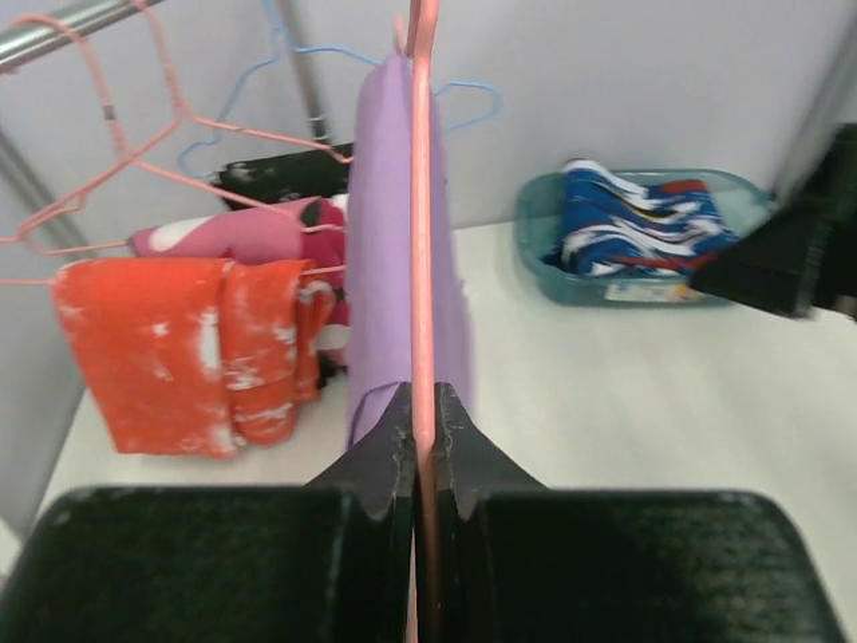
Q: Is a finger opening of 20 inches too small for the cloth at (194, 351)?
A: No.
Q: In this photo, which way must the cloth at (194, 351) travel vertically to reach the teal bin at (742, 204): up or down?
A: up
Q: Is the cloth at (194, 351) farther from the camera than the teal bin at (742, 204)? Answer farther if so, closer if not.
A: closer
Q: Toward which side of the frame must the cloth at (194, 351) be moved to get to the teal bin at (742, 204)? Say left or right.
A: right
